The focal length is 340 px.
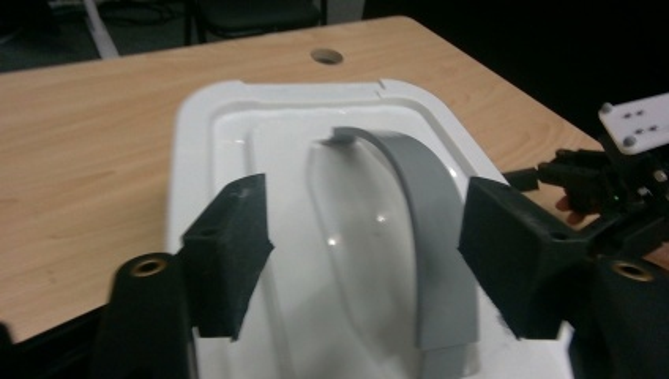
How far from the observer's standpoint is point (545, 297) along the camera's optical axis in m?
0.071

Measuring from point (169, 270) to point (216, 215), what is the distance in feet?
0.053

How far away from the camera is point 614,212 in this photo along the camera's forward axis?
254 mm

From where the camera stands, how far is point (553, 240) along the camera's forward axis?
67mm

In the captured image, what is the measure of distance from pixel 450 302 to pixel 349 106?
0.457 feet

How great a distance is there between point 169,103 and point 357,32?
0.347 m

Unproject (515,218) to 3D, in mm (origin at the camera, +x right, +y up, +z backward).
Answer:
(40, -6, -76)

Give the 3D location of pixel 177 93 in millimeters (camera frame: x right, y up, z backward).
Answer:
(-187, 114, -407)

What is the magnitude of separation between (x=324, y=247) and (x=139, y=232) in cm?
19.9

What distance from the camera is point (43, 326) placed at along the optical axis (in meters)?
0.225

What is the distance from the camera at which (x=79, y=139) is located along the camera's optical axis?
336 millimetres

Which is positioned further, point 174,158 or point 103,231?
point 103,231

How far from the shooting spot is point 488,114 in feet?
1.587

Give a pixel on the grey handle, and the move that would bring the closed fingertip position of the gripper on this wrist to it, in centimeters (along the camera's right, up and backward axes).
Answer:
[429,237], offset (2.3, -0.9, -0.2)

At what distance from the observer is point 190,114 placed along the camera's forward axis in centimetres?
18.0

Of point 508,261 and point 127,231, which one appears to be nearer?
point 508,261

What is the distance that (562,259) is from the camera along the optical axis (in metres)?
0.068

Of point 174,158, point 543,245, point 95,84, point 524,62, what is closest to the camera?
point 543,245
